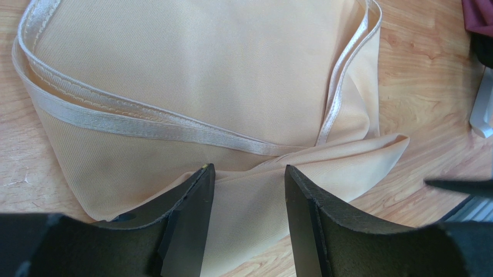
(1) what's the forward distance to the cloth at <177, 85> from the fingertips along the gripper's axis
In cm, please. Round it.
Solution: That'd be 3 centimeters.
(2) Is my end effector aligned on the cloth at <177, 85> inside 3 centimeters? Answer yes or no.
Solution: no
